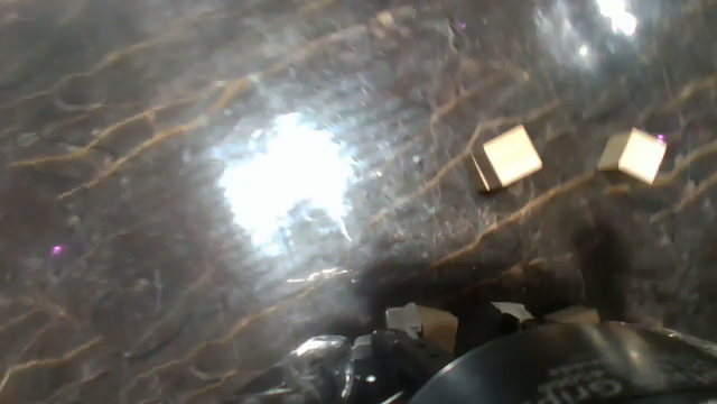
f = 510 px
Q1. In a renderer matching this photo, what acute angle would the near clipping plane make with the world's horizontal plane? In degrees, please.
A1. Roughly 1°.

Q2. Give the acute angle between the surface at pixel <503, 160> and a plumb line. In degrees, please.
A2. Roughly 86°.

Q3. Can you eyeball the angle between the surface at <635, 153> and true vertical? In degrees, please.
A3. Roughly 88°.

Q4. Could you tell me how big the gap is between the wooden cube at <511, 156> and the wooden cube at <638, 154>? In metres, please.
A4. Roughly 0.029m.

